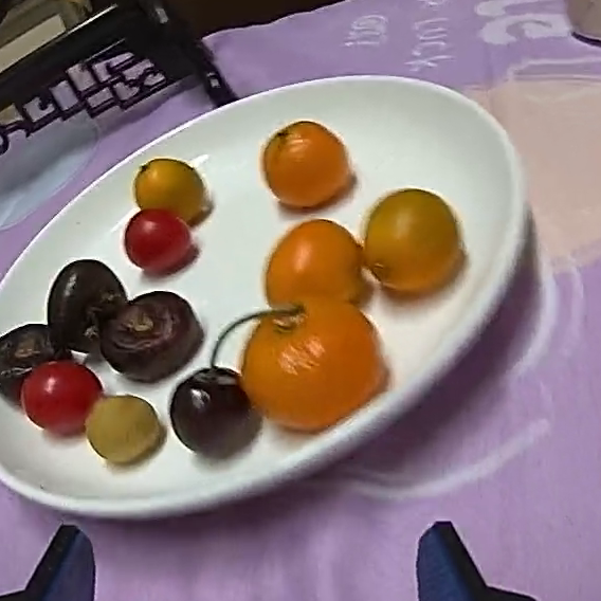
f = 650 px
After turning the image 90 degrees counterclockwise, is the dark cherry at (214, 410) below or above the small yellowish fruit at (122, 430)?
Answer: above
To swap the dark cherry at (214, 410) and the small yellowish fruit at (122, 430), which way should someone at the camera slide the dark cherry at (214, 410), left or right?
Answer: left
